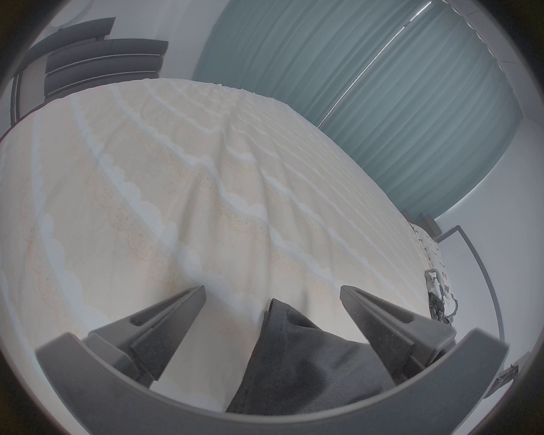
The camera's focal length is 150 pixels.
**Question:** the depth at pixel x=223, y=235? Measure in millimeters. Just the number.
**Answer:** 122

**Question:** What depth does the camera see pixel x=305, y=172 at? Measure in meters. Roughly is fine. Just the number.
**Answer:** 0.30

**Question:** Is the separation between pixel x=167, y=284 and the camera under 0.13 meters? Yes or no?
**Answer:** yes

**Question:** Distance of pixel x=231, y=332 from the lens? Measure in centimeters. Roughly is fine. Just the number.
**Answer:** 8

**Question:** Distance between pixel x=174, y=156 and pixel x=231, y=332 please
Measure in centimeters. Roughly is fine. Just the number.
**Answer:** 18

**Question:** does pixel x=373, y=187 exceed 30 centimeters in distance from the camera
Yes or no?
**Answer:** yes

